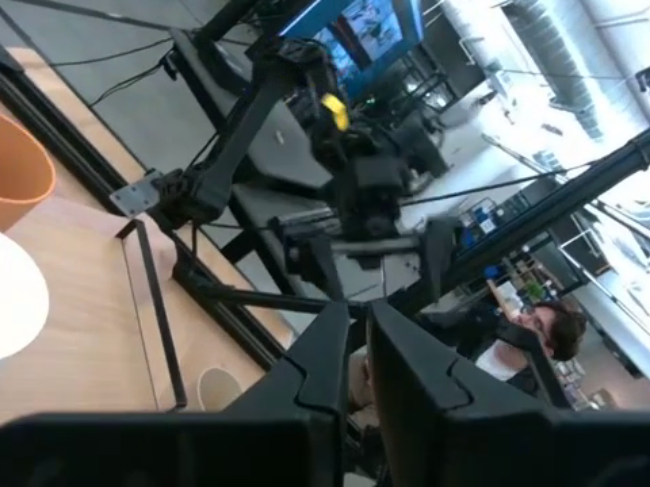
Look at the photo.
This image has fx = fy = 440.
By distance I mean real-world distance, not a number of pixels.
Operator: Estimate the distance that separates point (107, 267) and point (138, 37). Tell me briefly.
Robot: About 3.89m apart.
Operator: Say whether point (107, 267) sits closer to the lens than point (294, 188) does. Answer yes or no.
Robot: yes
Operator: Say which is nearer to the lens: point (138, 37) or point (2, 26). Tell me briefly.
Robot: Point (2, 26), I think.
